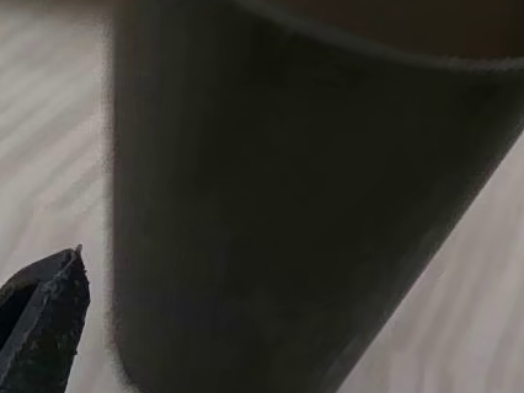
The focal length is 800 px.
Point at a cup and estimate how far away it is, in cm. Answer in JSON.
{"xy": [310, 154], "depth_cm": 12.4}
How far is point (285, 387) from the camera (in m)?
0.184
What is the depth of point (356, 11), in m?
0.170
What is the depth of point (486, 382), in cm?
23.5
